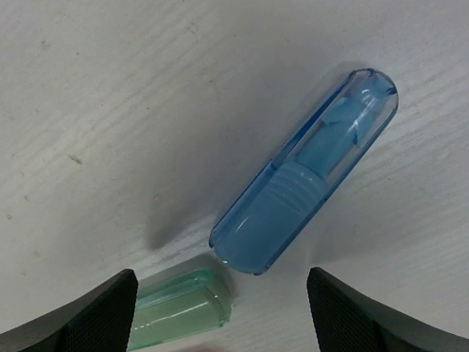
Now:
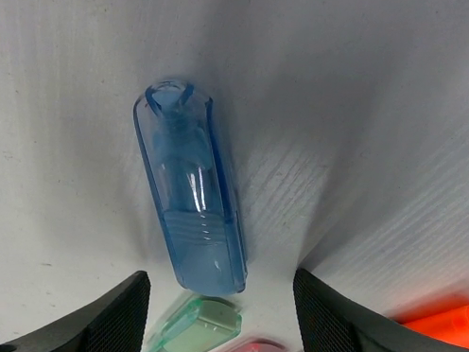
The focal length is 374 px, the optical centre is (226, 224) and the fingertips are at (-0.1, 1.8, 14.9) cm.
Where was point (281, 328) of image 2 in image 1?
[248, 345]
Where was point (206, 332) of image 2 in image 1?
[201, 307]
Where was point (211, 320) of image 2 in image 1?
[217, 294]
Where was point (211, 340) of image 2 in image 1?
[188, 324]
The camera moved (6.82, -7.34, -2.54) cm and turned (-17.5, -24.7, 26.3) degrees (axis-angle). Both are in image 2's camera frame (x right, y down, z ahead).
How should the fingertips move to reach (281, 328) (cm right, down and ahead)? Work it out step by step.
Match in image 1: (248, 345)
Lens distortion: small
Corrected for the turn = (248, 345) rotated by (17.5, 24.7, -26.3) degrees = (448, 174)
Shift in x = 448 - 281 = 167 px
Pixels from centre = 448 - 226 = 222 px
Depth = (focal length * move right - pixels from centre * move ahead) / shift = (374 * 6.82 - 222 * (-2.54)) / 167 = (2550.68 - (-563.88)) / 167 = 3114.56 / 167 = 18.7 cm
Right of the camera = (x - centre x) * depth / focal length = (281 - 226) * 18.7 / 374 = 2.8 cm
Down from the camera = (y - centre y) * depth / focal length = (328 - 224) * 18.7 / 374 = 5.2 cm
Offset = (right, down, depth) - fingertips = (2.8, 5.2, 18.7) - (-0.1, 1.8, 14.9) = (2.9, 3.4, 3.8) cm
Would the fingertips close on that exact spot? no
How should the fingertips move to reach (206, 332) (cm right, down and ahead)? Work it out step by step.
Match in image 1: (201, 307)
Lens distortion: small
Corrected for the turn = (201, 307) rotated by (17.5, 24.7, -26.3) degrees = (379, 159)
Shift in x = 379 - 206 = 173 px
Pixels from centre = 379 - 226 = 153 px
Depth = (focal length * move right - pixels from centre * move ahead) / shift = (374 * 6.82 - 153 * (-2.54)) / 173 = (2550.68 - (-388.62)) / 173 = 2939.3 / 173 = 17.0 cm
Right of the camera = (x - centre x) * depth / focal length = (206 - 226) * 17.0 / 374 = -0.9 cm
Down from the camera = (y - centre y) * depth / focal length = (332 - 224) * 17.0 / 374 = 4.9 cm
Offset = (right, down, depth) - fingertips = (-0.9, 4.9, 17.0) - (-0.1, 1.8, 14.9) = (-0.8, 3.1, 2.1) cm
Would the fingertips close on that exact spot? no
